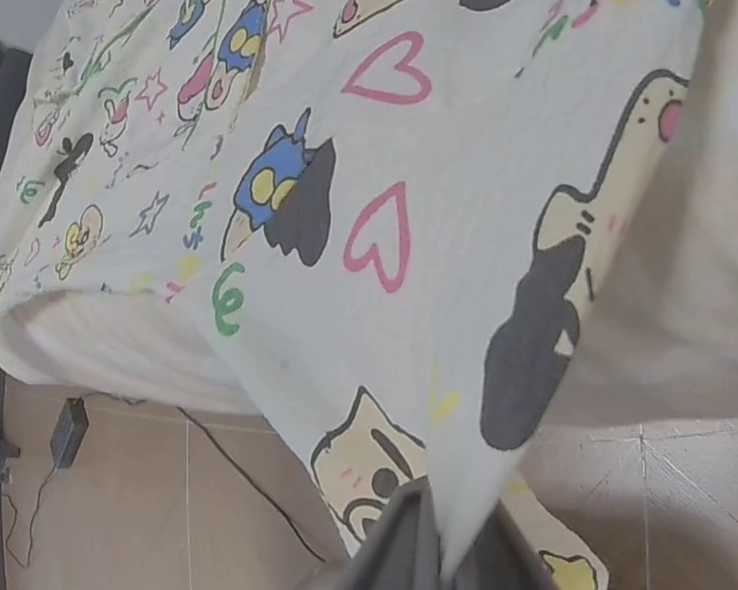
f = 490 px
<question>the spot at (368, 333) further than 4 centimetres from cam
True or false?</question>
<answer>true</answer>
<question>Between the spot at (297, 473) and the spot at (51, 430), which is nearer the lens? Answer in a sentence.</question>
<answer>That's the spot at (297, 473).</answer>
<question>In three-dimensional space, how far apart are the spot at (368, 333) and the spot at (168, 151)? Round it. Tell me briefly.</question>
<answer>Just about 16 centimetres.</answer>
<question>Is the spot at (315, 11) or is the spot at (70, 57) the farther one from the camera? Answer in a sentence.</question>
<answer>It would be the spot at (70, 57).</answer>
